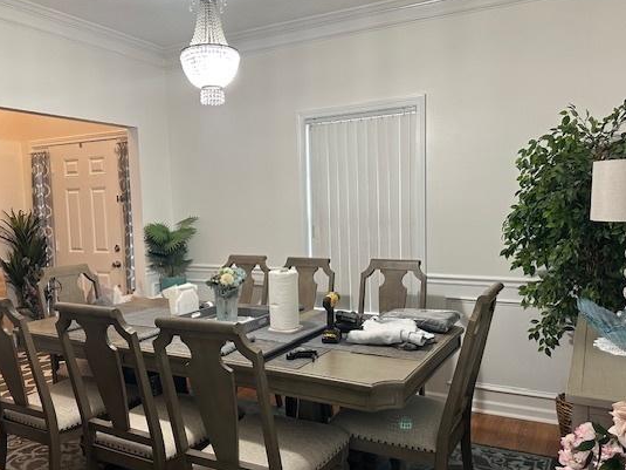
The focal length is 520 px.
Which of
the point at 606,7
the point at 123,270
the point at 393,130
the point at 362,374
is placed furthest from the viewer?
the point at 123,270

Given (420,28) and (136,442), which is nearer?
(136,442)

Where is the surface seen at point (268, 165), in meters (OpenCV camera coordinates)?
(-0.37, -0.58, 4.37)

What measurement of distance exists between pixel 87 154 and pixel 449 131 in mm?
3745

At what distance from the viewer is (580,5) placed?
3.22 meters

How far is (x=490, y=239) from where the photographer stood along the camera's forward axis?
3531 mm

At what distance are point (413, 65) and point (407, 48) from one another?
0.42ft

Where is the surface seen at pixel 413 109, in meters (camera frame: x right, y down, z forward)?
(0.72, -0.90, 3.75)

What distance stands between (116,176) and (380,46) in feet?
9.60

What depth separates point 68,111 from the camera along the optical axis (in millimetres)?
4010

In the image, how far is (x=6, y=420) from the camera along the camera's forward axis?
8.30ft

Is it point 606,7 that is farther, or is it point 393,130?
point 393,130

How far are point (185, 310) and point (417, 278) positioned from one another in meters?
1.53

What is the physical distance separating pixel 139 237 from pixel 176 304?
5.95 ft

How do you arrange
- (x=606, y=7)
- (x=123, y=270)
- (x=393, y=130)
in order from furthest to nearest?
1. (x=123, y=270)
2. (x=393, y=130)
3. (x=606, y=7)

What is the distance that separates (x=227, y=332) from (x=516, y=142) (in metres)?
2.56

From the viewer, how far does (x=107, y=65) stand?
14.1 feet

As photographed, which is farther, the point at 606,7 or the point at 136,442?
the point at 606,7

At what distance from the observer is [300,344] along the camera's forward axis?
2456mm

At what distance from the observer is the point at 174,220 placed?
4.91 m

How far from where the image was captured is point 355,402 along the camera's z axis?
1.91 meters

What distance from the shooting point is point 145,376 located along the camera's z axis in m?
2.06

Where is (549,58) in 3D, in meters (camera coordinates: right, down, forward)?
(1.50, -1.12, 3.32)
